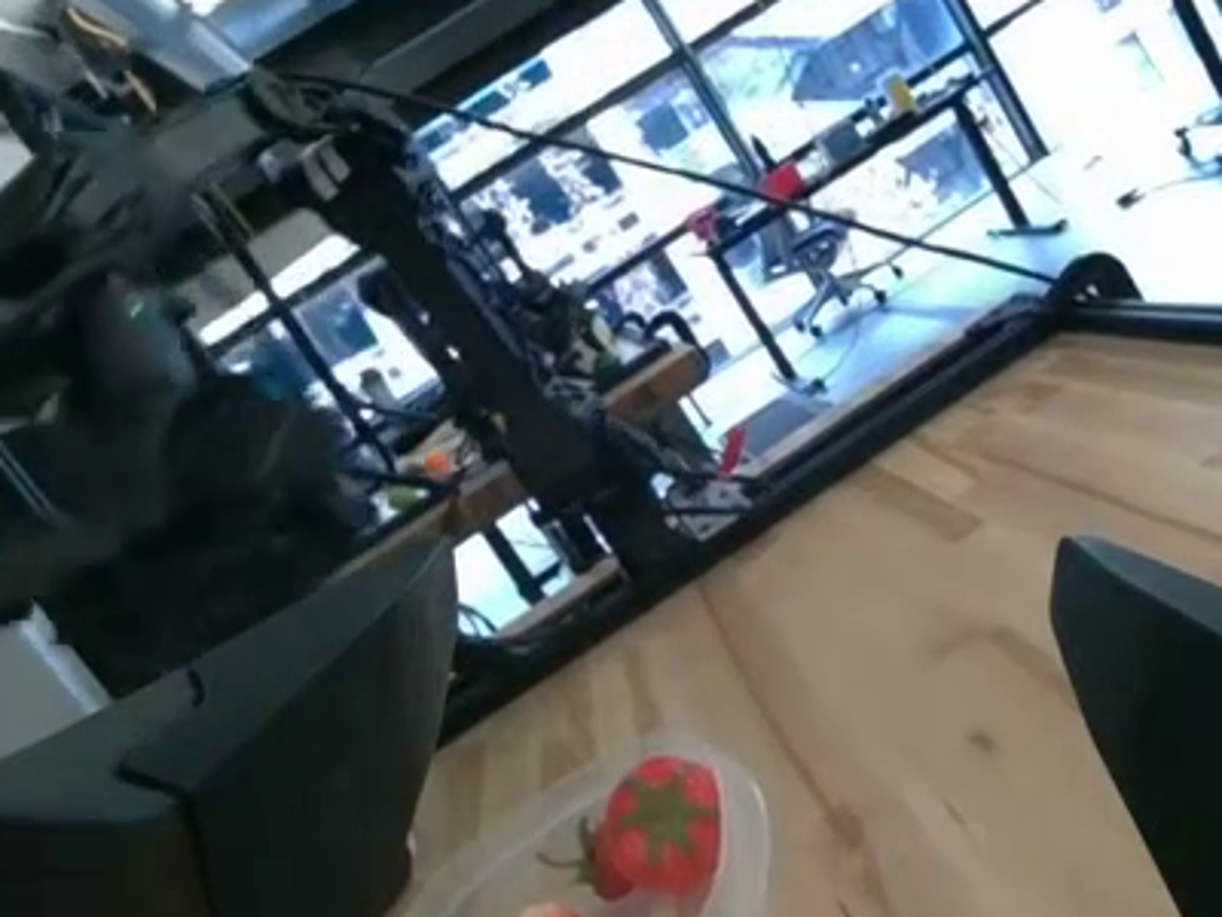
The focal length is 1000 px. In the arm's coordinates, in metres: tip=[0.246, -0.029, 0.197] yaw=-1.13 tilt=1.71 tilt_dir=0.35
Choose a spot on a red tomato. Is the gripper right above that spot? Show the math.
Red tomato: pixel (664, 808)
Where the gripper would land: below the image
Gap right in the image: about -0.122 m
Gap up in the image: about 0.268 m
Image right, in the arm's axes = (cos(yaw), sin(yaw)) = (cos(-1.13), sin(-1.13)) = (0.427, -0.904)
Image up, in the arm's axes = (-sin(yaw), cos(yaw)) = (0.904, 0.427)
Move = gap right * image right + gap up * image up = -0.122 * (0.427, -0.904) + 0.268 * (0.904, 0.427) = (0.190, 0.225) m
New position = tip + move = (0.246, -0.029) + (0.190, 0.225) = (0.436, 0.196) m
Distance to move = sqrt(0.190^2 + 0.225^2) = 0.294 m
Lined up (within 0.02 m)? 0.294 >= 0.02, so no
